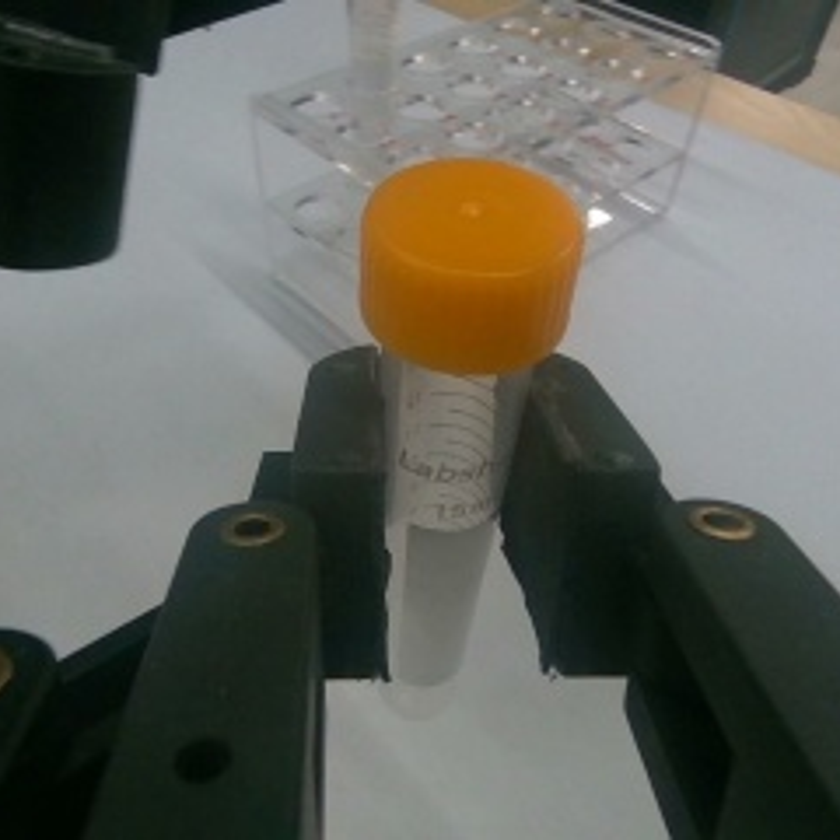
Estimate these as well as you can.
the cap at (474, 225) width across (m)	0.019
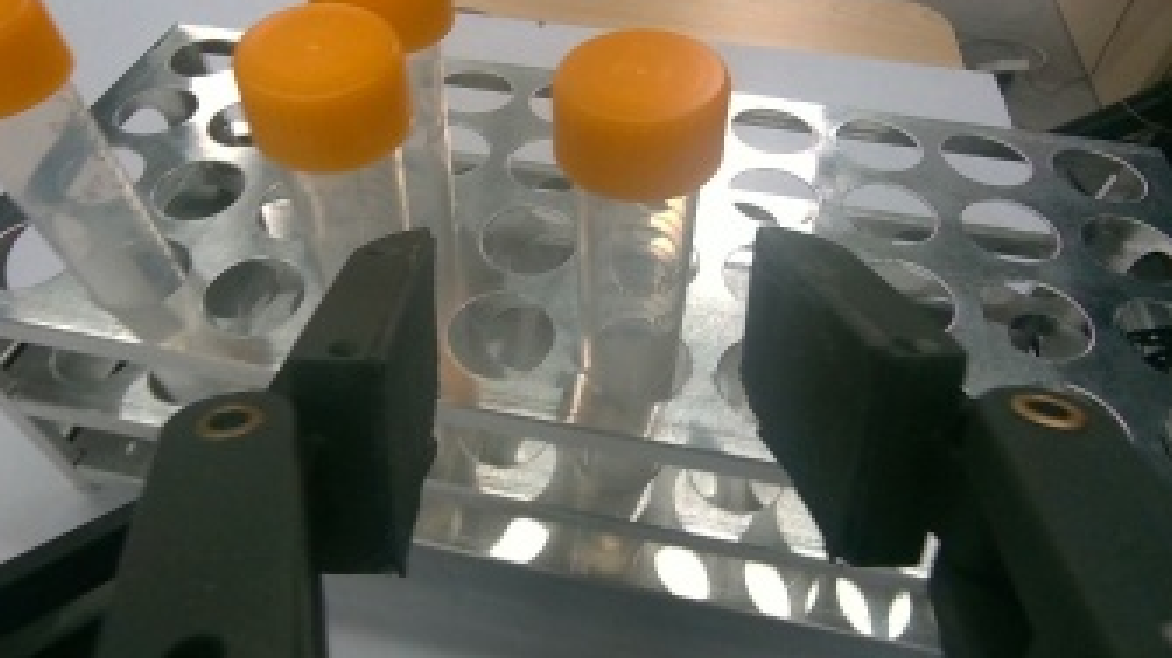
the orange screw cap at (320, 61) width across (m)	0.019
